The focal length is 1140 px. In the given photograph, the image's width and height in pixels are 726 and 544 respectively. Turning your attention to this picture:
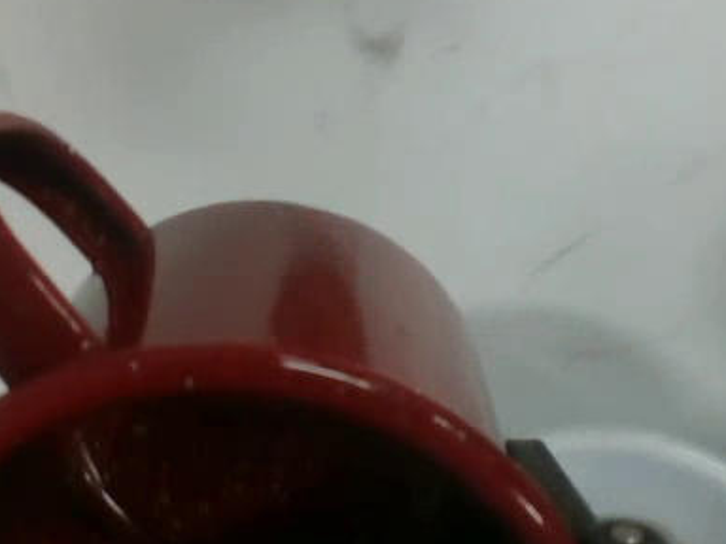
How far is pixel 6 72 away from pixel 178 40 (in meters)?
0.070

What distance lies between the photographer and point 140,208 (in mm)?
440

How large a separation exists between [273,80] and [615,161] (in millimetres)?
130

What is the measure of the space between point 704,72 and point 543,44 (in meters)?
0.057

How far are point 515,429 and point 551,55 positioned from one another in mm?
137

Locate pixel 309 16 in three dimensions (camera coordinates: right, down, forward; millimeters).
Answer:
(-20, -97, 431)

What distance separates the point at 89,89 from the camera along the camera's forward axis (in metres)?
0.441

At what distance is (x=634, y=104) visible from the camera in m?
0.416

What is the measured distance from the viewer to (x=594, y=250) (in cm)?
41.9

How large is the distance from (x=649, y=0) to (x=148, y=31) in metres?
0.186

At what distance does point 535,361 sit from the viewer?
42.2cm

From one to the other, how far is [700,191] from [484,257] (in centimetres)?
7.9

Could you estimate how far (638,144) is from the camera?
0.416 metres

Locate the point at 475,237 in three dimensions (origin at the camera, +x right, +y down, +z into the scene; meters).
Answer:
(0.042, -0.013, 0.425)

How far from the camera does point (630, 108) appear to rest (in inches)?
16.38

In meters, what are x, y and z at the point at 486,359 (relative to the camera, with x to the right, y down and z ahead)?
(0.045, 0.032, 0.422)

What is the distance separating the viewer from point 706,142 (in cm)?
41.3

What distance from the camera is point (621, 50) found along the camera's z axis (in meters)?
0.416
